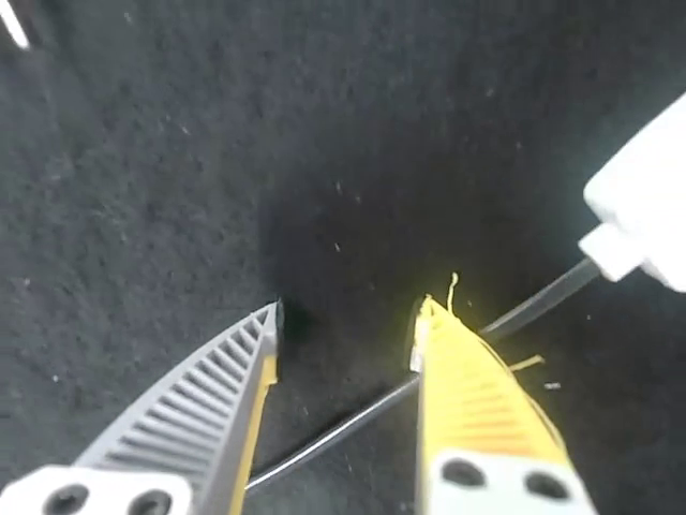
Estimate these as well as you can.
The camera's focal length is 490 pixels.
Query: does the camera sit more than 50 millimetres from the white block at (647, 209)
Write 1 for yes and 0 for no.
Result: 1
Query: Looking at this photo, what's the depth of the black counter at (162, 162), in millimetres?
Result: 122 millimetres
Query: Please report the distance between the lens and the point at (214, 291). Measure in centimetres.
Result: 13.4 centimetres
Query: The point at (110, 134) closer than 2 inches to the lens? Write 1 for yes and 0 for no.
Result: 0
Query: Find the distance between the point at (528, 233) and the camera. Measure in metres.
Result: 0.126 metres
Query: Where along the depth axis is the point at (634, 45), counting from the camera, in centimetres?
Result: 11.1 centimetres
